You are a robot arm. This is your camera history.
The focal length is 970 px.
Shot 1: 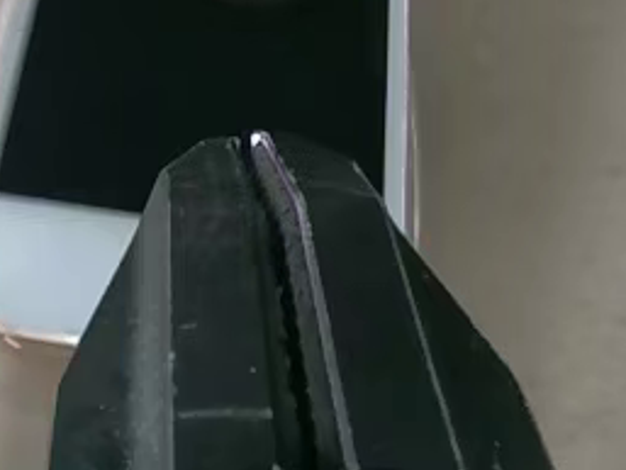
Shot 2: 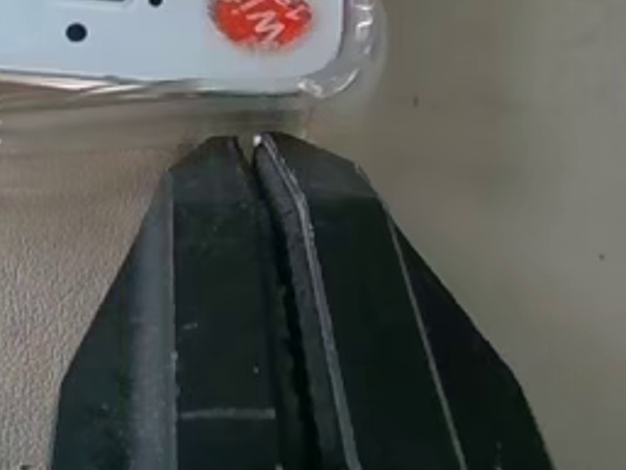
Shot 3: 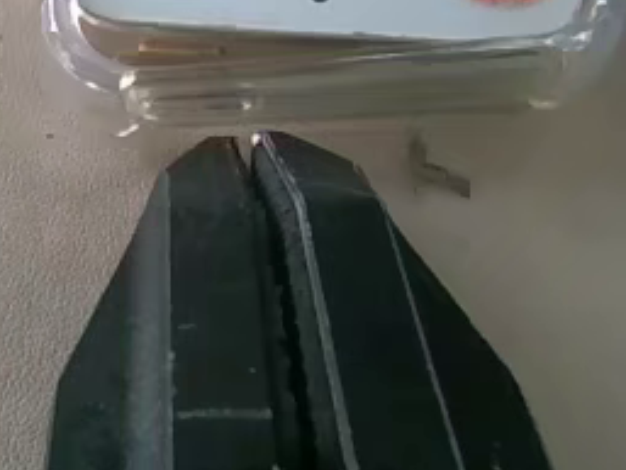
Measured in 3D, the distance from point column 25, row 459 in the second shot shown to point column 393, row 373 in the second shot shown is 5 cm.
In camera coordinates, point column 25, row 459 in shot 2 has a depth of 9 cm.
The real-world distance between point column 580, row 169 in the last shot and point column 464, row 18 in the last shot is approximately 2 cm.
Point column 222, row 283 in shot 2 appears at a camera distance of 7 cm.
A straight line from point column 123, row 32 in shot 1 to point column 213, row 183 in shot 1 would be 5 cm long.
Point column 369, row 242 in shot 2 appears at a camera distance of 7 cm.
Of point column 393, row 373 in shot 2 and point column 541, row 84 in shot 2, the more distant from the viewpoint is point column 541, row 84 in shot 2.
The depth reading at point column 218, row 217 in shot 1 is 7 cm.
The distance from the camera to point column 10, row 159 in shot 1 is 11 cm.
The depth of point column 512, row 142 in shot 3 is 11 cm.
